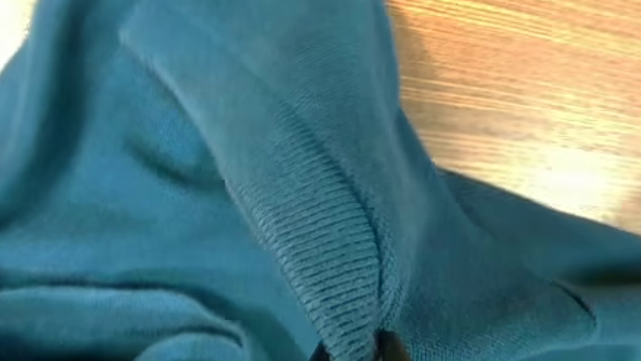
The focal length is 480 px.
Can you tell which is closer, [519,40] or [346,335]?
[346,335]

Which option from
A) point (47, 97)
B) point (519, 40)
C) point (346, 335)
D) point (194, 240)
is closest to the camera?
point (346, 335)

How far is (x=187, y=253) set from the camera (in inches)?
7.86

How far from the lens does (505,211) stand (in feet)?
0.778

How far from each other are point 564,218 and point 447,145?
8.1 centimetres

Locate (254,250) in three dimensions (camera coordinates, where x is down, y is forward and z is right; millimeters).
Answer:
(30, 203, -27)

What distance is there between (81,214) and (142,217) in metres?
0.021

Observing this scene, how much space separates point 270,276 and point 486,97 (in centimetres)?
13.6

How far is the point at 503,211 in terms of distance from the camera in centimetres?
23.7

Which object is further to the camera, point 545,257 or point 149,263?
point 545,257

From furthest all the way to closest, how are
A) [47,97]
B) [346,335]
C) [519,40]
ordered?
1. [519,40]
2. [47,97]
3. [346,335]

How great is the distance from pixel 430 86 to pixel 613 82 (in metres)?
0.110

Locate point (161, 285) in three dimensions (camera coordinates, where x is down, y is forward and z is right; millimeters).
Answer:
(43, 198, -64)

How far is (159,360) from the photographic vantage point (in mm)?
195

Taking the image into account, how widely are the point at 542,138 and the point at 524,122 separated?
14mm

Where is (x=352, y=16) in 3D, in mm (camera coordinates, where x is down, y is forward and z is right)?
(-61, 177, 12)

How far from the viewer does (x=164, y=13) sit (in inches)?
7.18

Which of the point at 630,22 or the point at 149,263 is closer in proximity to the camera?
the point at 149,263

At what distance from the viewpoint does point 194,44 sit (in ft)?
0.584

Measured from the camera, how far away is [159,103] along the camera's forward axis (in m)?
0.191

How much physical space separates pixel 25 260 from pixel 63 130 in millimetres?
49

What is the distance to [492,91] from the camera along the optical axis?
0.233 metres

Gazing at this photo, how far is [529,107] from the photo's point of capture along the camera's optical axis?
0.237 meters
